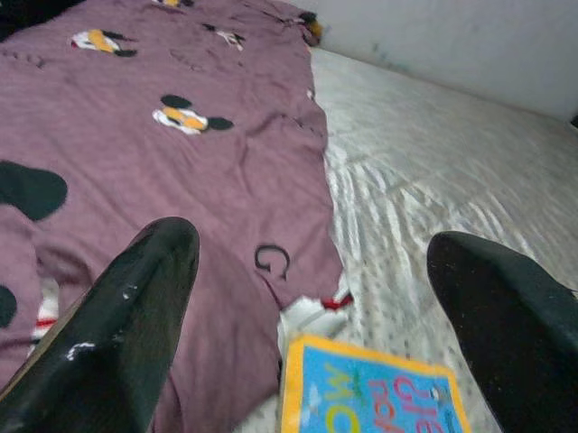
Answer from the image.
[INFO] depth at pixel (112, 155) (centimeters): 50.2
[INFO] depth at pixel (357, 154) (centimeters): 74.7
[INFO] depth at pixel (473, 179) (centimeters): 81.1
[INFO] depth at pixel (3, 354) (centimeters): 27.4
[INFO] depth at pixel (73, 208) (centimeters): 40.6
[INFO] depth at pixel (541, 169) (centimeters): 98.6
